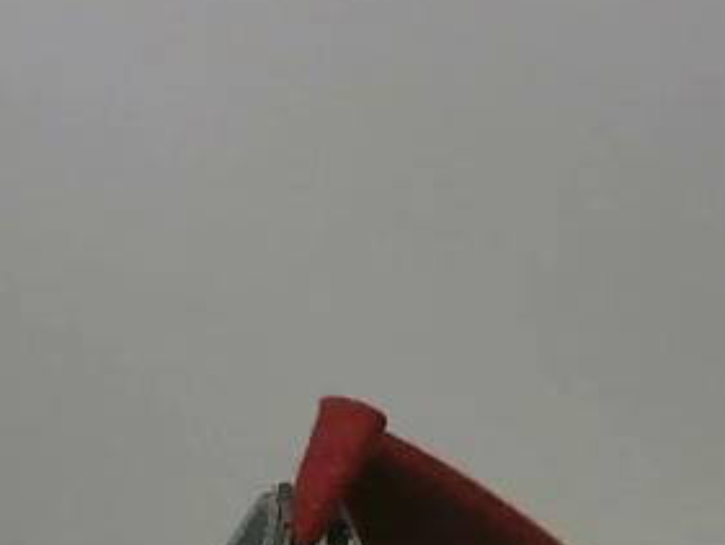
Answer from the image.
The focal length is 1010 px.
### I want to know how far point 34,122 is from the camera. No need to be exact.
0.52 m

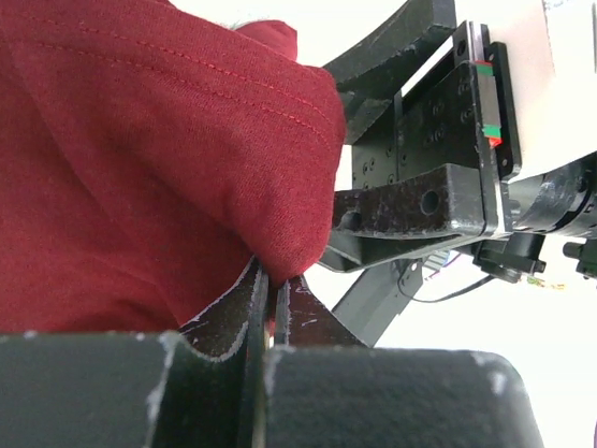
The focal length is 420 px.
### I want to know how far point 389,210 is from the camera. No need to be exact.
0.14 m

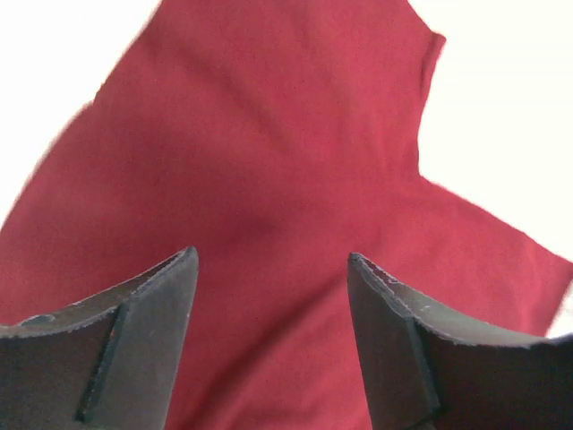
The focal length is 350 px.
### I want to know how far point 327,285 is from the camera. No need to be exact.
0.26 m

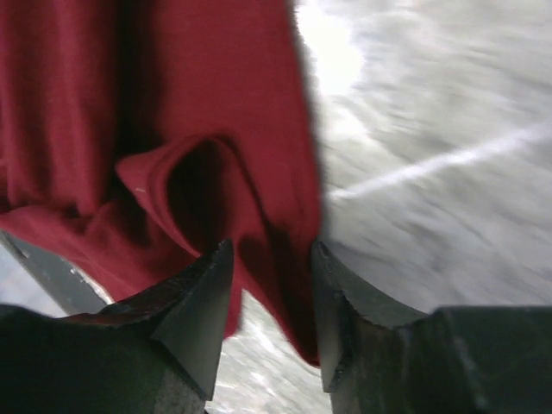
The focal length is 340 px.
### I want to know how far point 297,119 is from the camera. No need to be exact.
0.12 m

